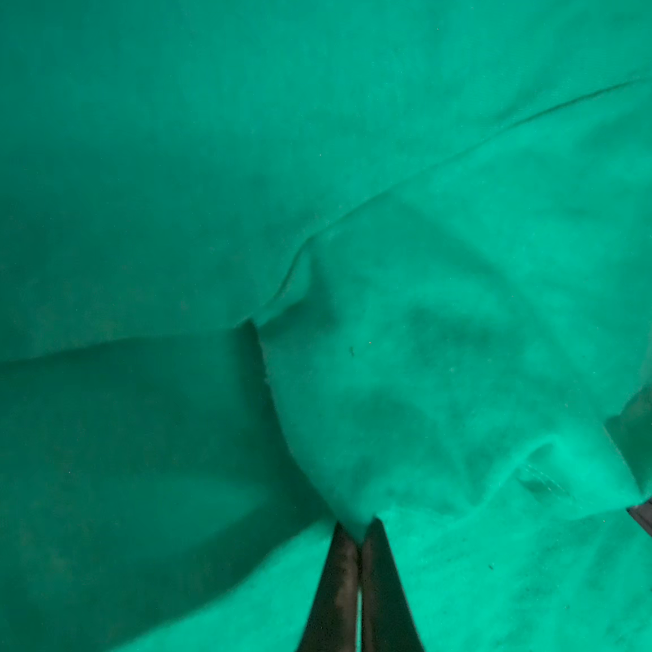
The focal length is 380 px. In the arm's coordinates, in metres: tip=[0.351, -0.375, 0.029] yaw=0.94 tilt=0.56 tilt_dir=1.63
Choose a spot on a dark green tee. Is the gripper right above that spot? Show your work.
Dark green tee: at (245, 266)
Going straight down, the gripper lands at: (333, 521)
Error right in the image ≈ -0.023 m
Error up in the image ≈ 0.064 m
Image right, in the arm's axes = (cos(yaw), sin(yaw)) = (cos(0.94), sin(0.94)) = (0.590, 0.808)
Image up, in the arm's axes = (-sin(yaw), cos(yaw)) = (-0.808, 0.590)
Move = error right × image right + error up × image up = -0.023 × (0.590, 0.808) + 0.064 × (-0.808, 0.590) = (-0.065, 0.019) m
New position = tip + move = (0.351, -0.375) + (-0.065, 0.019) = (0.286, -0.356) m
Distance to move = √((-0.065)² + 0.019²) = 0.068 m
Lined up (within 0.02 m)? 0.068 ≥ 0.02, so no
